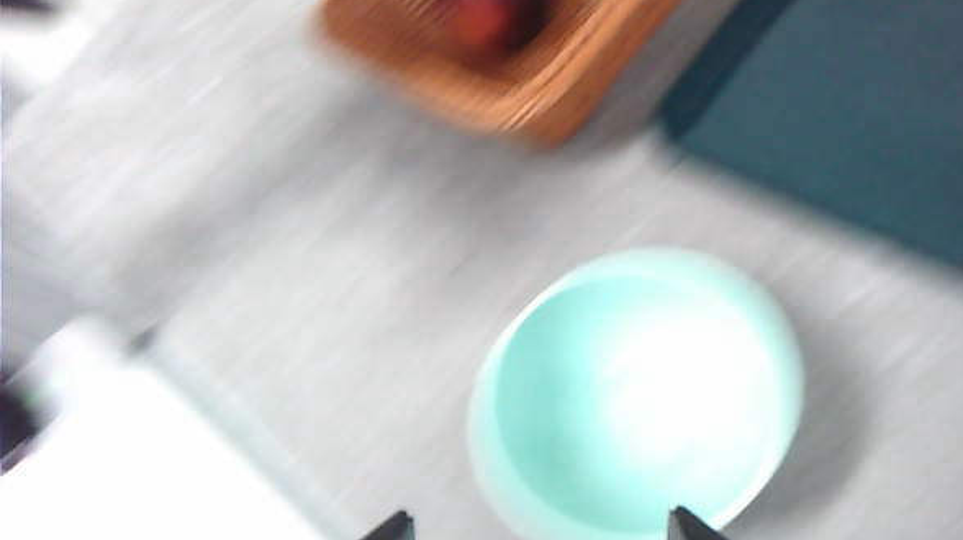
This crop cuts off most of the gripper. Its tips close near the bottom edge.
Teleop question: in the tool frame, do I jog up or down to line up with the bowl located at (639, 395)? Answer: down
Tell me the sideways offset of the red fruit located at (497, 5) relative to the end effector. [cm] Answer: left: 2.2
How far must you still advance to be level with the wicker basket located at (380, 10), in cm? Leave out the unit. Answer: 40.1
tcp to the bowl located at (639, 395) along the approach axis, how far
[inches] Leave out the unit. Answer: 8.0
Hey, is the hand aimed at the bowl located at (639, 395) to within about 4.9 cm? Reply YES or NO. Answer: NO.
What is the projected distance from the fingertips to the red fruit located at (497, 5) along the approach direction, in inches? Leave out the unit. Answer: 13.7
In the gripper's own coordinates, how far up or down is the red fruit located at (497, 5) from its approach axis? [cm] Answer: up: 10.5
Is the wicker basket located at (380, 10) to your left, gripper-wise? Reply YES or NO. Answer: YES.
